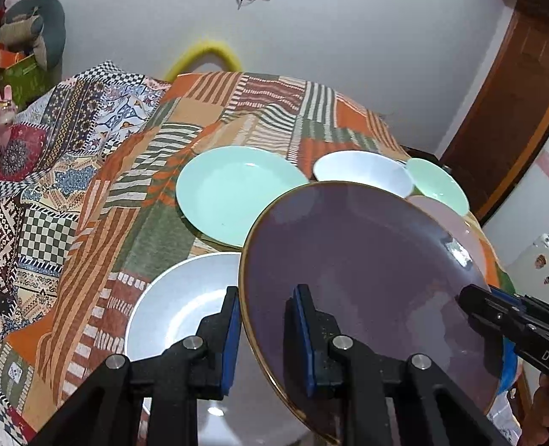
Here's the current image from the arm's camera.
Which is nearest the camera out of the white plate at (180, 304) and the patchwork cloth at (108, 224)? Answer in a sentence.
Answer: Depth-wise, of the white plate at (180, 304) and the patchwork cloth at (108, 224), the nearer is the white plate.
How far is it from the mint green plate at (227, 190) over to the patchwork cloth at (108, 224)? Answer in a sentence.
Answer: Going straight from the mint green plate at (227, 190) to the patchwork cloth at (108, 224) covers 7.1 inches.
Depth of the spot at (225, 156) from the viewer? Answer in a sentence.
Answer: The distance between the lens and the spot at (225, 156) is 14.9 inches.
The spot at (174, 43) and the spot at (476, 190): how much farther off is the second one? Answer in a sentence.
Answer: The extra depth of the spot at (476, 190) over the spot at (174, 43) is 22.8 inches.
depth of the mint green plate at (227, 190)
Answer in a sentence.
Answer: The camera's distance to the mint green plate at (227, 190) comes out to 13.8 inches.
